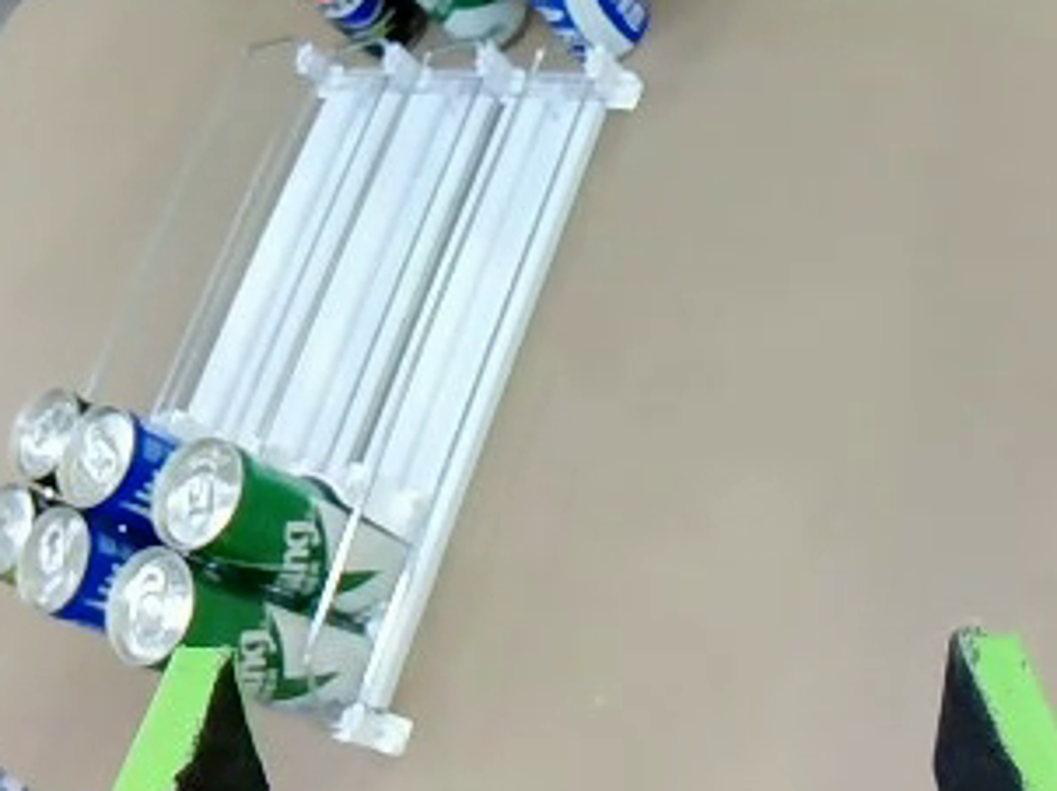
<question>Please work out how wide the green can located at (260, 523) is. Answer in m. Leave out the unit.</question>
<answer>0.052</answer>
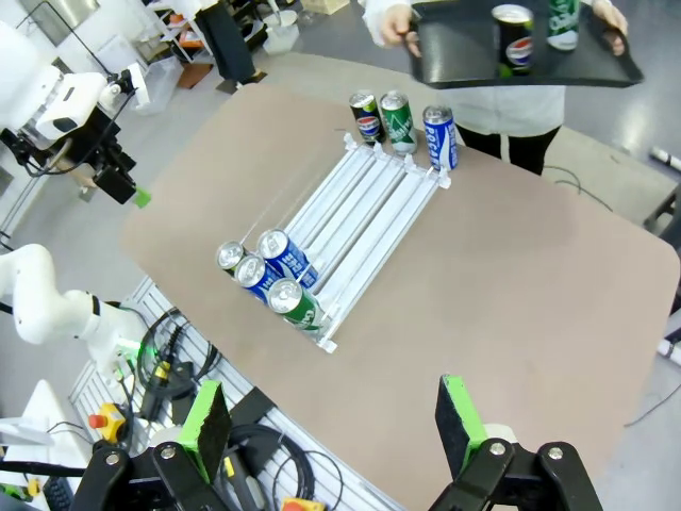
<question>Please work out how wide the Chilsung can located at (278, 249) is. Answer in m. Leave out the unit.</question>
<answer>0.047</answer>
